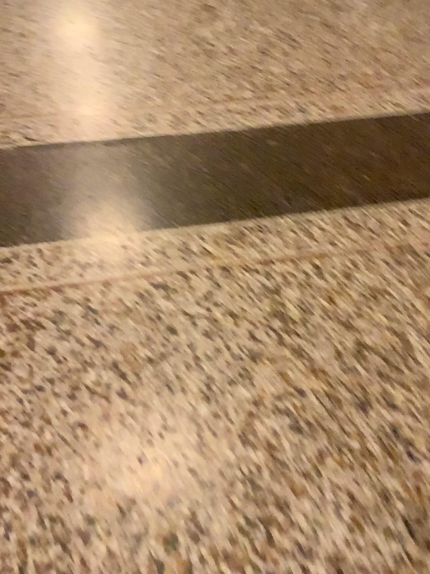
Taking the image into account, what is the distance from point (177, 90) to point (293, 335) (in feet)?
4.43

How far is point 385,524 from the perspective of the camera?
1332 millimetres

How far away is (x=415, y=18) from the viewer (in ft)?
11.2

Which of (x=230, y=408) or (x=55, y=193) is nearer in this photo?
(x=230, y=408)

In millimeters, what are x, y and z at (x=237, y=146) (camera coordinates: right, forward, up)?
(75, 2369, 475)

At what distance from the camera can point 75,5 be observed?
337 cm

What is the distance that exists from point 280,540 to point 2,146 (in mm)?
1594

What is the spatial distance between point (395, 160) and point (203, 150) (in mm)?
646

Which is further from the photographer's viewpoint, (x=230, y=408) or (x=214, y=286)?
(x=214, y=286)

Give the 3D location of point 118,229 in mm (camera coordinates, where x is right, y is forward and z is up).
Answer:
(-273, 1988, 162)

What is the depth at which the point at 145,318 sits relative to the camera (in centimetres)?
173

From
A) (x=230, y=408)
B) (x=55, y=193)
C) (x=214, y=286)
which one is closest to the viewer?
(x=230, y=408)

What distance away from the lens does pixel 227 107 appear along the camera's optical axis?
259cm

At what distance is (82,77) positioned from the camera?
8.98ft

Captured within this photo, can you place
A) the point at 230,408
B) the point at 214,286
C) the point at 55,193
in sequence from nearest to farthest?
the point at 230,408, the point at 214,286, the point at 55,193

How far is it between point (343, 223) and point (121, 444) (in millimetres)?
982

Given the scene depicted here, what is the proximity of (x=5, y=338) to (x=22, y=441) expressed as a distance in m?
0.30

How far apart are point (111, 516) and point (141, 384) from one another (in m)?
0.32

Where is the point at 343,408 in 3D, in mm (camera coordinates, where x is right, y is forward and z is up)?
(277, 1539, -261)

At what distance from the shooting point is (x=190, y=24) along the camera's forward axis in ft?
10.6

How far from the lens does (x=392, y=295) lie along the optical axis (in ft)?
5.98

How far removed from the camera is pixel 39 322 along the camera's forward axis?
1.71 metres
